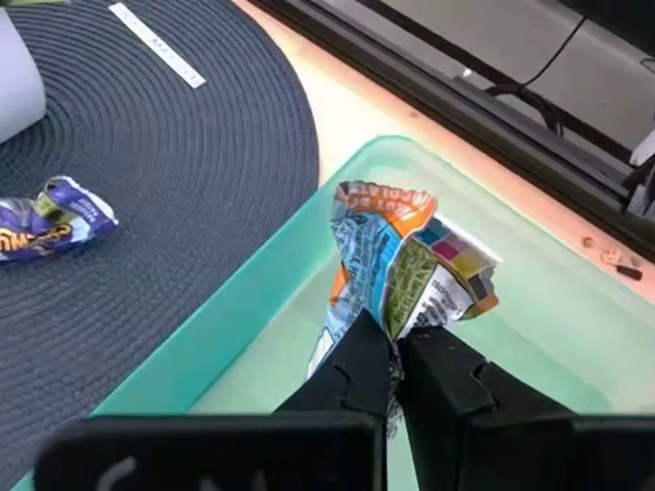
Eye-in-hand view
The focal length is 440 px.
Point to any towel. I can't tell, because I don't see any towel.
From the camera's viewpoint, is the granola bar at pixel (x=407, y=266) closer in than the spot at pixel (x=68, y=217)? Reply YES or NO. YES.
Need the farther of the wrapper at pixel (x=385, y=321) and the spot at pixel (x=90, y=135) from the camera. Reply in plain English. The spot at pixel (x=90, y=135) is deeper.
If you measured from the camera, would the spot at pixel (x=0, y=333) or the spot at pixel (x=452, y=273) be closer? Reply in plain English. The spot at pixel (x=452, y=273) is the nearer one.
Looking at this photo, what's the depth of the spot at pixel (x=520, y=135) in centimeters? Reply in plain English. 27.7 centimeters or so.
